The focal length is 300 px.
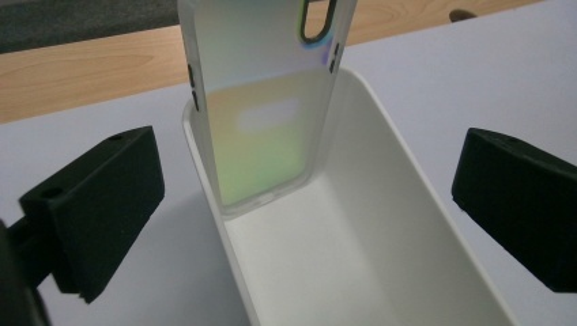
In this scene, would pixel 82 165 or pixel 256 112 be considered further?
pixel 256 112

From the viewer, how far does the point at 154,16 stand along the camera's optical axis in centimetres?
118.7

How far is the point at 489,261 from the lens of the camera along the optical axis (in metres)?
0.225

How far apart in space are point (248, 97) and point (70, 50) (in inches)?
9.55

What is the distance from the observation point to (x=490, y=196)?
7.8 centimetres

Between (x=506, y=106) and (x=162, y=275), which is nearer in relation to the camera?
(x=162, y=275)

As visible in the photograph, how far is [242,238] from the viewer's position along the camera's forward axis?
20.3 cm

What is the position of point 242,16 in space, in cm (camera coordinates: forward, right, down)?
(11.2, -1.7, -5.6)

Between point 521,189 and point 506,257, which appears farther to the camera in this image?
point 506,257

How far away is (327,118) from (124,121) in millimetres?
161

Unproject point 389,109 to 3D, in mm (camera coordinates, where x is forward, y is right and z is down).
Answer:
(280, 96, -51)

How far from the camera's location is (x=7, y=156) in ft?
0.678

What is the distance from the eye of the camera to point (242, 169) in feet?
0.642

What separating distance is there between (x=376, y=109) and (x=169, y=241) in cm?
15.5

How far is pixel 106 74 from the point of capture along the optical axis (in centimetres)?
27.7

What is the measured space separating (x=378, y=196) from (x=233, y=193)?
0.316 feet

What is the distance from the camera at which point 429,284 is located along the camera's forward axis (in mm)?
156

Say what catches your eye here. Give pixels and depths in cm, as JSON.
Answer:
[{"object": "iridescent phone case", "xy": [263, 116], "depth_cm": 16.7}, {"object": "long white bin", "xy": [381, 204], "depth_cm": 17.4}]
